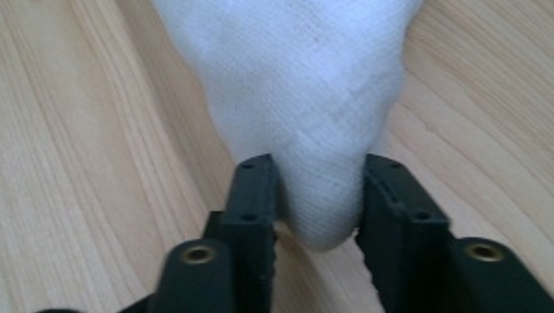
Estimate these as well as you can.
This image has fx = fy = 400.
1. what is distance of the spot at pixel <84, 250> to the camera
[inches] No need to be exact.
5 in
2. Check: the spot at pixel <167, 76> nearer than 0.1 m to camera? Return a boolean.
false
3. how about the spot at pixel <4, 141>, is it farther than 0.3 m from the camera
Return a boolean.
false
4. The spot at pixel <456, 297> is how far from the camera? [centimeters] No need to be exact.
6 cm
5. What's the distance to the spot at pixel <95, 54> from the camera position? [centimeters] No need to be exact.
16 cm
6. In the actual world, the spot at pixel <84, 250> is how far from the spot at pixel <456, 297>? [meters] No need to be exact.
0.11 m
